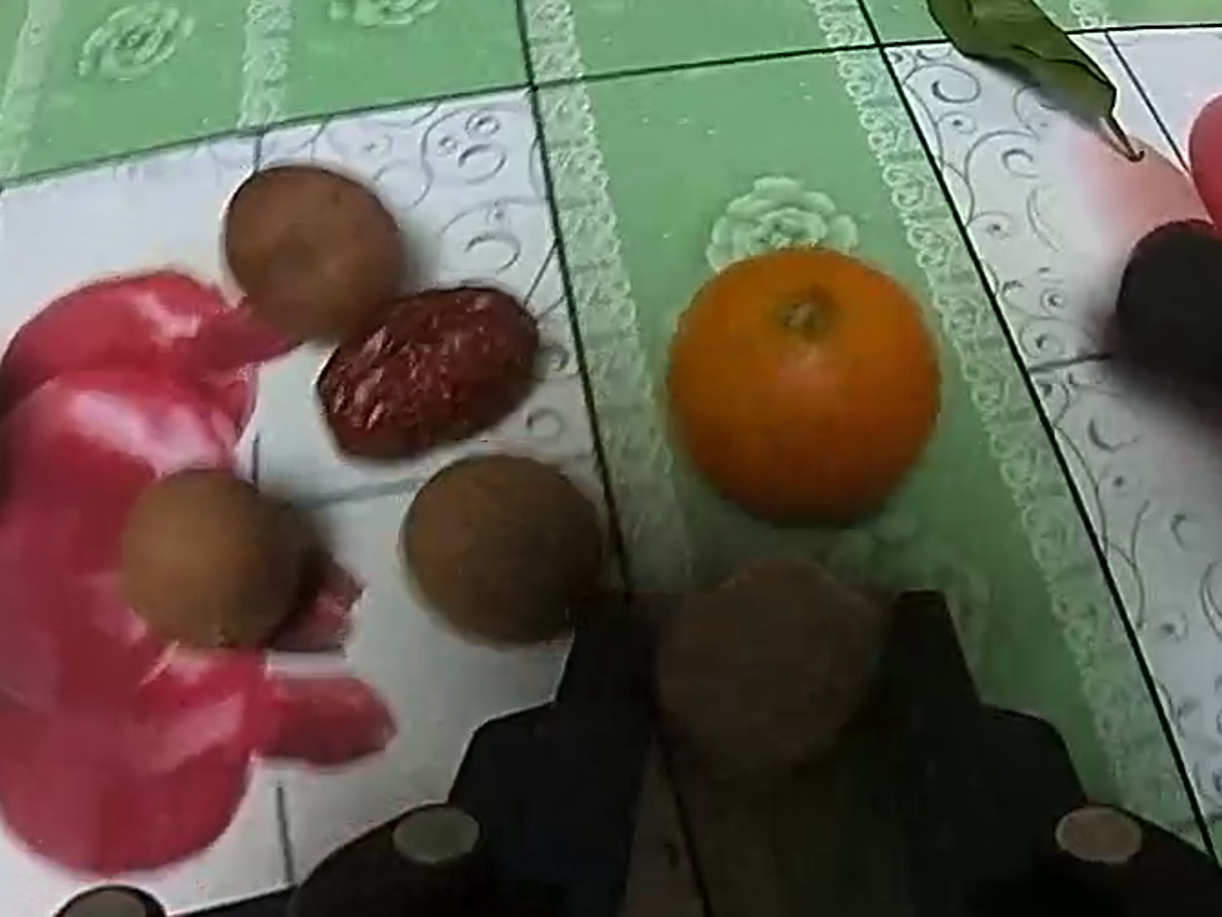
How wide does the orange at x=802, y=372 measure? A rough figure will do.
3 centimetres
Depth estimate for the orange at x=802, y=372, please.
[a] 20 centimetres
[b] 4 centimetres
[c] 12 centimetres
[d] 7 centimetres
[c] 12 centimetres
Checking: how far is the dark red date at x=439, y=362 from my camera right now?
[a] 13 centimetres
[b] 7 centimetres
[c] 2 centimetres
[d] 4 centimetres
[a] 13 centimetres
